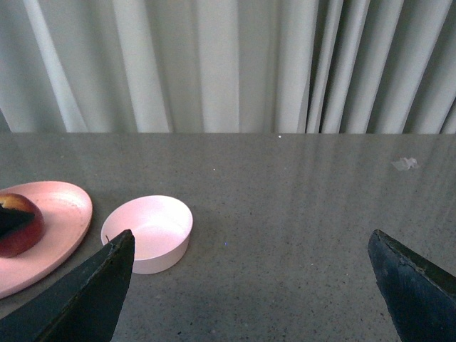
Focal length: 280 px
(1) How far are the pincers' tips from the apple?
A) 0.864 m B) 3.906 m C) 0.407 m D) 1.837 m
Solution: C) 0.407 m
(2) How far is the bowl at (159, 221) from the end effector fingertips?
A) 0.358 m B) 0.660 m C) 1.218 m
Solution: A) 0.358 m
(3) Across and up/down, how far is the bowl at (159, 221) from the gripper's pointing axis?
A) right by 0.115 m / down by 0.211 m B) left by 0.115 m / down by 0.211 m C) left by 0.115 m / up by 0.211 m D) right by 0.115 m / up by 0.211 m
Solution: B) left by 0.115 m / down by 0.211 m
